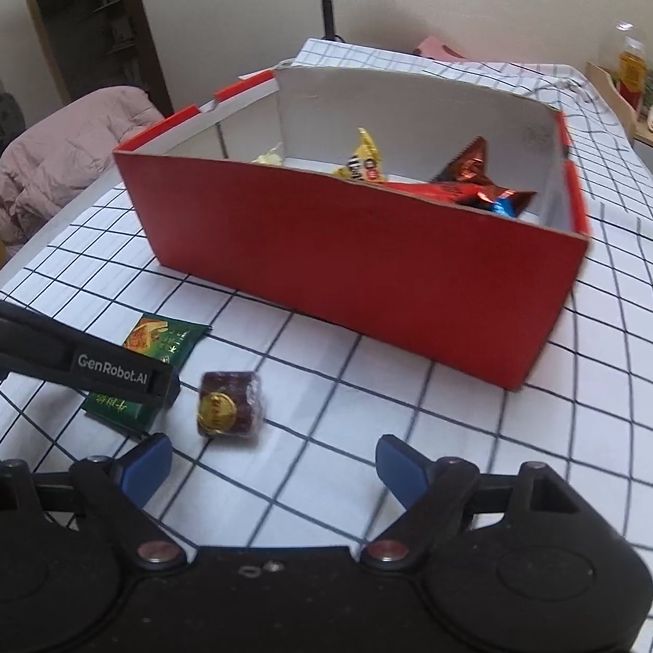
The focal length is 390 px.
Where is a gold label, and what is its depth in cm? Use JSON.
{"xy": [229, 403], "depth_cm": 18.7}
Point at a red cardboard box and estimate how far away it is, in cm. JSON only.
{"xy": [335, 254], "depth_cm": 18.7}
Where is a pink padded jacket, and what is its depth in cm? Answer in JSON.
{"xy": [64, 166], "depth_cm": 79.8}
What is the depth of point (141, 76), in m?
2.33
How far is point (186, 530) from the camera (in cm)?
17.4
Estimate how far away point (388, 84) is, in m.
0.28
